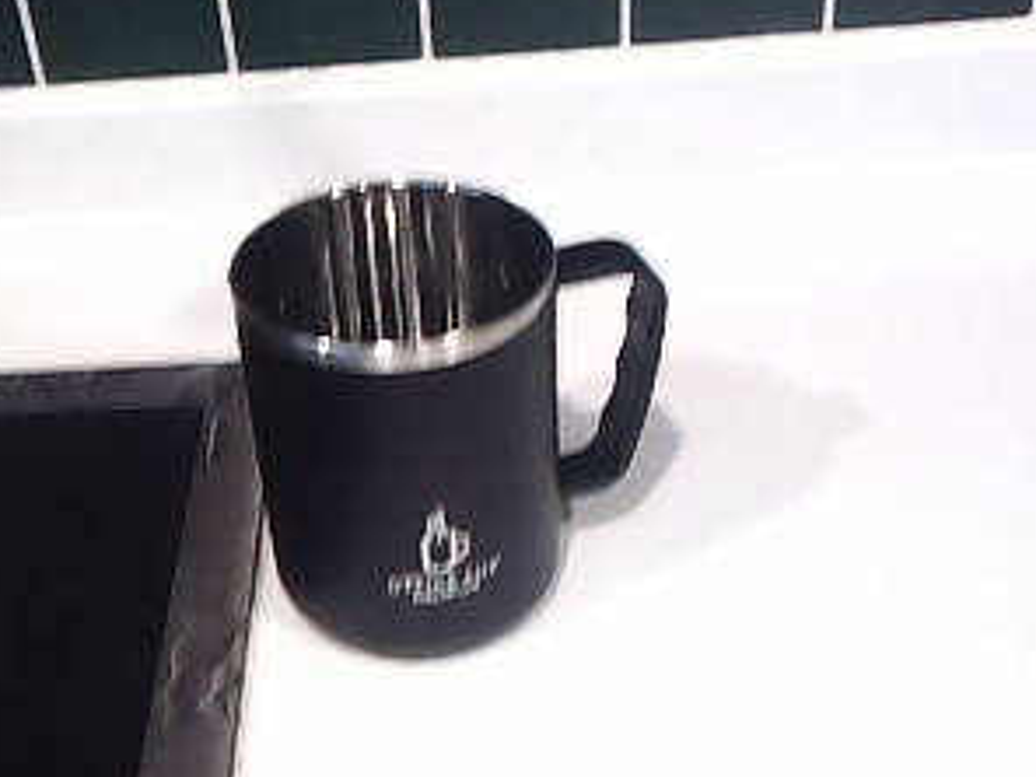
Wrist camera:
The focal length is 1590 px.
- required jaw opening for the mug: 0.11 m
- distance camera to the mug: 0.39 m
